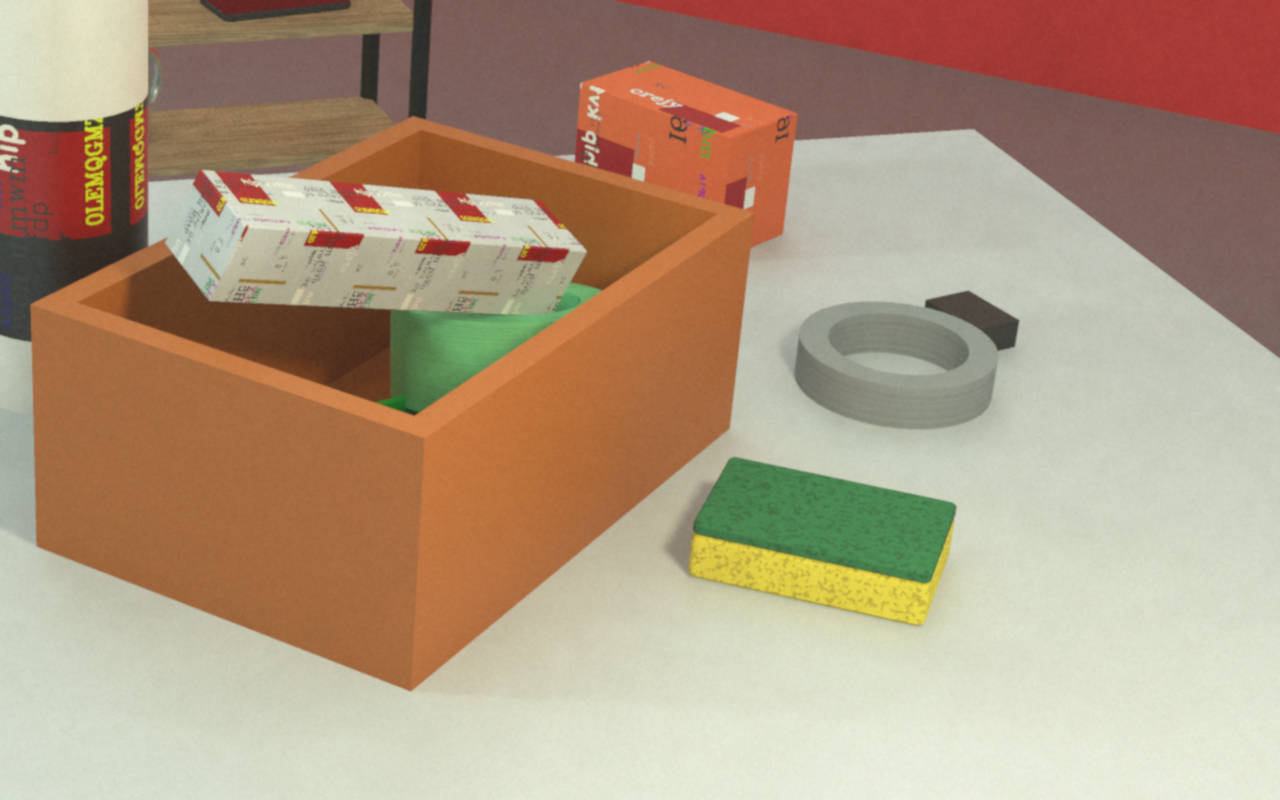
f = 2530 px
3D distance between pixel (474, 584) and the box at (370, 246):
15.6 cm
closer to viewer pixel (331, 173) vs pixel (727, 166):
pixel (331, 173)
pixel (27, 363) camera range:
123.6 cm
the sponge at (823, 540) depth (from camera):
114.6 cm
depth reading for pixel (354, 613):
105.9 cm
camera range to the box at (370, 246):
111.0 cm
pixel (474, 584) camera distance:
108.4 cm
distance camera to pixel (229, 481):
106.6 cm
